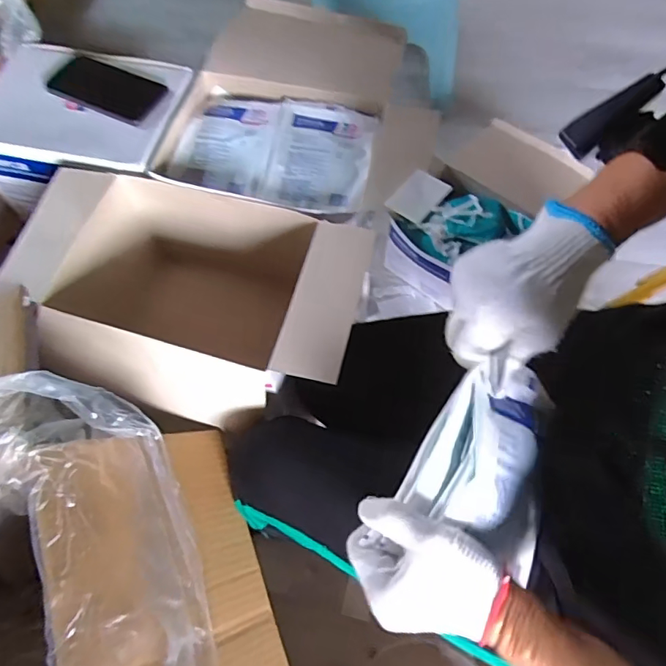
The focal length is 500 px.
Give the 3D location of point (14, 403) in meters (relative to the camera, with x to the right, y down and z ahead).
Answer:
(-0.290, 0.064, 0.452)

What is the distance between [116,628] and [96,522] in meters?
0.08

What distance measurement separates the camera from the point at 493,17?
1616mm

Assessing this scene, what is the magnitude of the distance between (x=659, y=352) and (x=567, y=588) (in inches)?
8.35

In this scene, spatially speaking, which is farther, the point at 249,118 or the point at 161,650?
the point at 249,118

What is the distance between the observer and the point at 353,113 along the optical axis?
0.69 m

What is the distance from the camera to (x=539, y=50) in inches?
67.82

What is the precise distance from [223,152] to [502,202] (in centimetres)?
68.0

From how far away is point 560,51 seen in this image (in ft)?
5.75

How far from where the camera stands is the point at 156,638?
1.266ft

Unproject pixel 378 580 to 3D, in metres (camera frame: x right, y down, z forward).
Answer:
(0.031, 0.169, 0.340)

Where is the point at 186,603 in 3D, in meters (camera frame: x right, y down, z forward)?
(-0.127, 0.235, 0.432)

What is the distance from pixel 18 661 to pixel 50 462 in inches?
23.96

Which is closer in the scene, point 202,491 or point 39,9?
point 202,491

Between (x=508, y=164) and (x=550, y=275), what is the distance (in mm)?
921

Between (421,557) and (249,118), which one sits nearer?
(421,557)

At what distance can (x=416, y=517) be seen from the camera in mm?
346

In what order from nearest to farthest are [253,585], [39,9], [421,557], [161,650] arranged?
1. [421,557]
2. [161,650]
3. [253,585]
4. [39,9]

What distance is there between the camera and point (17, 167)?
66.9cm

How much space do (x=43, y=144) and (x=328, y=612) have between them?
2.818ft

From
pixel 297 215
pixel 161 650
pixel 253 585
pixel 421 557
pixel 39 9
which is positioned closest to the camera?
pixel 421 557

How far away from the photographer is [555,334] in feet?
1.21

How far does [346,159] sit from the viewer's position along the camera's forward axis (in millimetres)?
653
